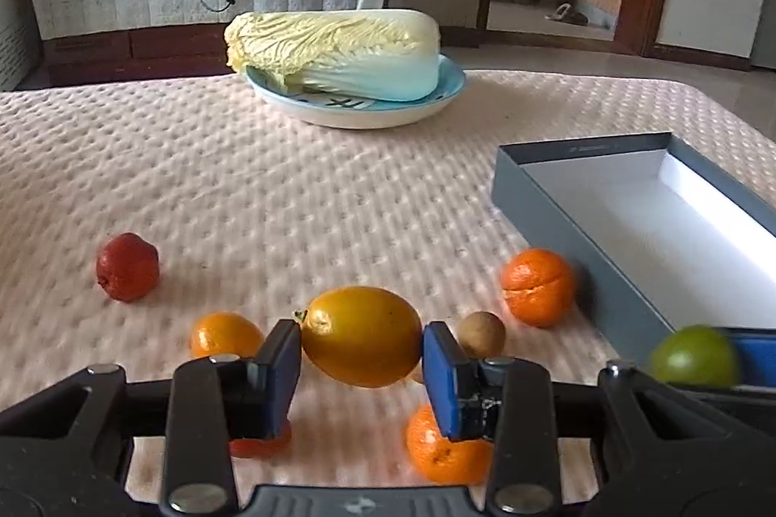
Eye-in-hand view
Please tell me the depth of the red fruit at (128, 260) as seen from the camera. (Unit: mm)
270
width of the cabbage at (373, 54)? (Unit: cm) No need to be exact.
7
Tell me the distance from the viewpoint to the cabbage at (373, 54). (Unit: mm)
466
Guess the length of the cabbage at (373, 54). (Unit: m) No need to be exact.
0.19
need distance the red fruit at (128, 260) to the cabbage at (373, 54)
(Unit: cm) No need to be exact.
28
